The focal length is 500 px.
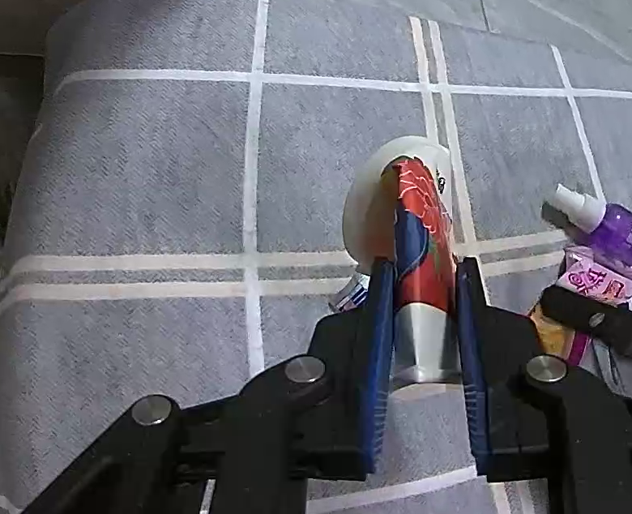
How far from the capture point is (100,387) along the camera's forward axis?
0.223 meters

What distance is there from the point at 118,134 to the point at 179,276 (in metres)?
0.090

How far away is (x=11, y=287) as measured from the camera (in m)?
0.230

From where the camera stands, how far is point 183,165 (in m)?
0.270

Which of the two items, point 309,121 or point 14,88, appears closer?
point 309,121

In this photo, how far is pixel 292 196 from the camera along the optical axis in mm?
277

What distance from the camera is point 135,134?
0.882 feet

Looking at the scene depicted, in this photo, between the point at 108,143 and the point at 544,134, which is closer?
the point at 108,143

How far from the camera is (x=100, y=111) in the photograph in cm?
26.8

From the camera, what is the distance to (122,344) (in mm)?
233

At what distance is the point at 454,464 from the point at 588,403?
0.201m

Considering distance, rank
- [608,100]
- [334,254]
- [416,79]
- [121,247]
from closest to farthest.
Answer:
1. [121,247]
2. [334,254]
3. [416,79]
4. [608,100]

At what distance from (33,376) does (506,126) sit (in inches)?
13.22

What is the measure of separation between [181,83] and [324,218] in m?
0.121

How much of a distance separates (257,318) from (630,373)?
23.6cm

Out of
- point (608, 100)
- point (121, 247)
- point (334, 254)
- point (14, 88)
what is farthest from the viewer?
point (14, 88)

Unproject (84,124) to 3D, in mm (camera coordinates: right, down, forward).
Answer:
(-139, -69, 263)

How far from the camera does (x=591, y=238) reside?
11.68 inches

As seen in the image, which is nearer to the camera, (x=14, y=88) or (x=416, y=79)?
(x=416, y=79)

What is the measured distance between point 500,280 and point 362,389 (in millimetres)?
232

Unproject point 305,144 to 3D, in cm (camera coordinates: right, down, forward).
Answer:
(-0.7, -6.6, 29.0)

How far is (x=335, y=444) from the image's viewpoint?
70mm

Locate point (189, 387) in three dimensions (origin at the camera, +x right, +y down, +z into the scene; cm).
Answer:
(-6.3, 6.4, 23.4)
